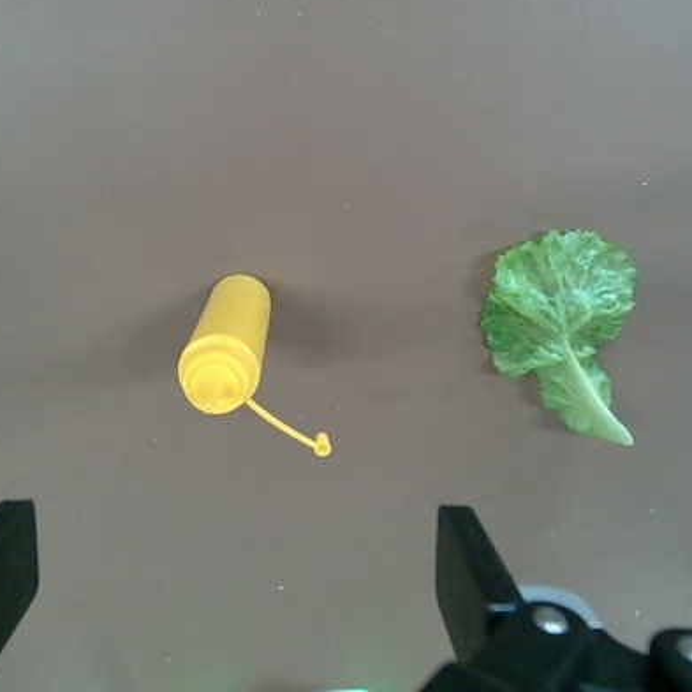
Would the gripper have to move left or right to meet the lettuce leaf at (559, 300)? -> right
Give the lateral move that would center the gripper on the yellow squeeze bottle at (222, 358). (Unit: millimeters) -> left by 24 millimeters
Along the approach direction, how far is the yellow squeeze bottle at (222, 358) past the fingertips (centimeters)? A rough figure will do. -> 22 centimeters
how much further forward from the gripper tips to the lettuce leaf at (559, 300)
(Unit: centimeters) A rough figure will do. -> 34 centimeters
